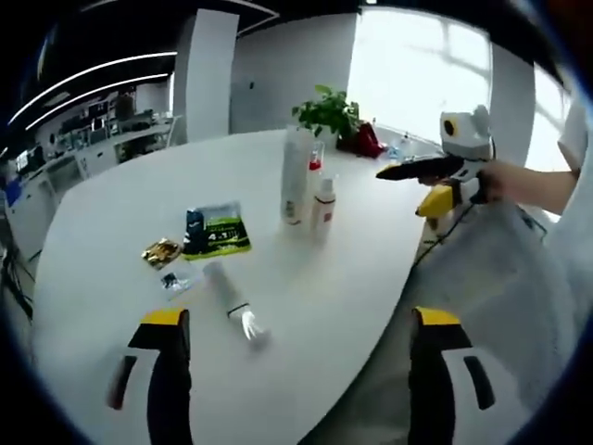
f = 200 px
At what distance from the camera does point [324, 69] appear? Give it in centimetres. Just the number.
206.1
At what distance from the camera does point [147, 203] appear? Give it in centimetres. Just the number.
39.2
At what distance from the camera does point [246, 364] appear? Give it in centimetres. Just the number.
16.5
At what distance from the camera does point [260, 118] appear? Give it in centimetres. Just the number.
294.5
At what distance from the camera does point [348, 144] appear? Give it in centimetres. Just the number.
104.7
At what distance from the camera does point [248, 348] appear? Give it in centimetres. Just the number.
18.2
